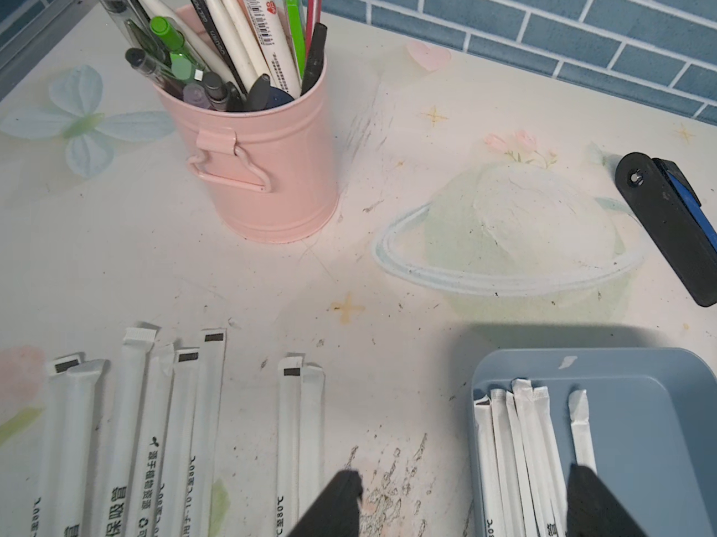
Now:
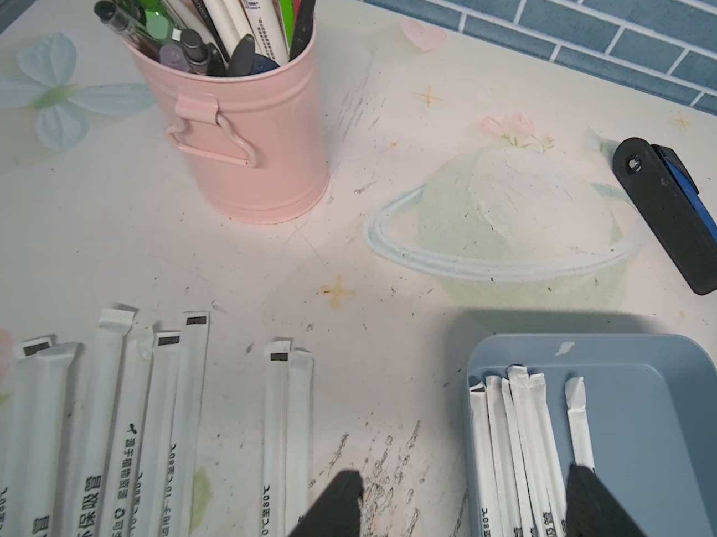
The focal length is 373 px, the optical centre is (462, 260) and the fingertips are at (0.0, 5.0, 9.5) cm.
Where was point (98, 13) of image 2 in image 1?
[129, 60]
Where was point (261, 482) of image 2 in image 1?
[275, 493]
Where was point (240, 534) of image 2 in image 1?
out of view
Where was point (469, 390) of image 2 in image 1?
[474, 403]
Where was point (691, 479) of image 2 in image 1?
[695, 490]
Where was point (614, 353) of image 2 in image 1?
[617, 366]
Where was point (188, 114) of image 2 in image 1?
[208, 146]
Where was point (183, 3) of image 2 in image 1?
[203, 41]
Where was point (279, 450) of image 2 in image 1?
[292, 462]
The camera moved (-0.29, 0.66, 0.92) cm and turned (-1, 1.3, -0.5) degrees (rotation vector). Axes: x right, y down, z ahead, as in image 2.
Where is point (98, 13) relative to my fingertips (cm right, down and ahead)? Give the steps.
Match in image 1: (129, 60)
Lens distortion: small
With the camera's turn undone = (129, 60) rotated by (1, -1.3, 0.5) degrees = (112, 44)
Shift in y = 44 - 13 = 31 px
Pixels from centre = 44 - 260 = -216 px
Depth = (focal length * move down - pixels from centre * move ahead) / shift = (373 * 0.66 - (-216) * 0.92) / 31 = (246.18 - (-198.72)) / 31 = 444.9 / 31 = 14.4 cm
Right of the camera ≈ -14.0 cm
Down from the camera ≈ -9.0 cm
From the fingertips = (right, down, depth) - fingertips = (-14.0, -9.0, 14.4) - (0.0, 5.0, 9.5) = (-14.0, -14.0, 4.9) cm
Is that point where the fingertips would close? no
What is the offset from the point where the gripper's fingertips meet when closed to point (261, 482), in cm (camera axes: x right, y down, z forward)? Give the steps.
Match in image 1: (275, 493)
Lens distortion: small
With the camera's turn undone = (275, 493) rotated by (1, -1.3, 0.5) degrees = (264, 485)
Shift in x = 264 - 261 = 3 px, too small to triangulate
Depth by eye ≈ 20.7 cm
Right of the camera ≈ -11.1 cm
Down from the camera ≈ 11.5 cm
From the fingertips = (right, down, depth) - fingertips = (-11.1, 11.5, 20.7) - (0.0, 5.0, 9.5) = (-11.1, 6.5, 11.2) cm
Is that point where the fingertips would close? no
